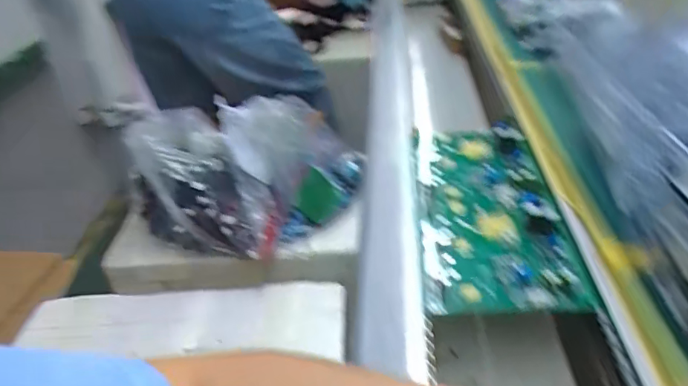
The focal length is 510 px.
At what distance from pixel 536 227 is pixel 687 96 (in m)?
0.15

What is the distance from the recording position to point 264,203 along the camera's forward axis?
2.686ft

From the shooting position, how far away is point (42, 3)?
7.238 feet

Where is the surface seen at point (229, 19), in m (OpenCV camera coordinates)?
(-0.258, -0.389, 1.143)

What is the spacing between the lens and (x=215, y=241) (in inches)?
30.53

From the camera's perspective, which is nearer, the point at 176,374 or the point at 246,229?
the point at 176,374

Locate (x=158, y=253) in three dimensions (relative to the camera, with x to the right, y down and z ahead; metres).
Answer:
(-0.300, 0.098, 0.825)

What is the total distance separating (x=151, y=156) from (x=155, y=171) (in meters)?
0.03

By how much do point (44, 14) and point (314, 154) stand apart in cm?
206.0

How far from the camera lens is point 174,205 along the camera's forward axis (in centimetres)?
76.7

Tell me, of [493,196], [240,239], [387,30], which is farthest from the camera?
[387,30]

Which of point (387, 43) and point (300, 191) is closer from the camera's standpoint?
point (300, 191)

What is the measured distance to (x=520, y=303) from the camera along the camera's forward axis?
1.198 feet

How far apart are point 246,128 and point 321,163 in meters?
0.15

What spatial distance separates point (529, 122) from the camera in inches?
20.90

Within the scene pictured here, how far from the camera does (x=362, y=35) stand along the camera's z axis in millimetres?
1631

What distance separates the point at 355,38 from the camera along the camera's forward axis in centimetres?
163.4

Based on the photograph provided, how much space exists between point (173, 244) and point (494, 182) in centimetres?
53.8

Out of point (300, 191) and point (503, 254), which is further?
point (300, 191)

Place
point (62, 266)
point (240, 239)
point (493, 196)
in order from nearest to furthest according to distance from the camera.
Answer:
1. point (493, 196)
2. point (240, 239)
3. point (62, 266)

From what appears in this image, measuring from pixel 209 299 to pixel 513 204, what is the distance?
0.49 meters

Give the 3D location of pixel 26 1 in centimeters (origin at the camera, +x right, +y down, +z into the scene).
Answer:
(-136.6, -82.3, 218.9)

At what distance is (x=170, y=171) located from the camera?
76.1cm
